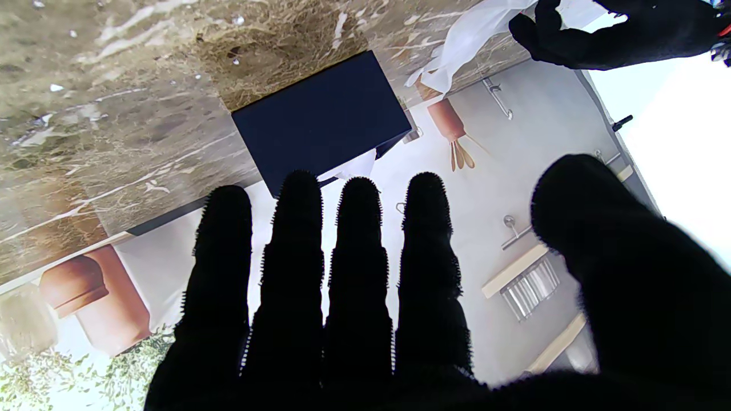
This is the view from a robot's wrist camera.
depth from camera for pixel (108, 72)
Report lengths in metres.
0.142 metres
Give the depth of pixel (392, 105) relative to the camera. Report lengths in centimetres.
25.4 centimetres
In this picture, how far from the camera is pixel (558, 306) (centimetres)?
75.1 centimetres
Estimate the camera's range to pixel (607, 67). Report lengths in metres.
0.302 metres
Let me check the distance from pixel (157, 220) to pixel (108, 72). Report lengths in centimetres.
38.9 centimetres
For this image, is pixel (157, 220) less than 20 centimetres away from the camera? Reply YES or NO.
NO
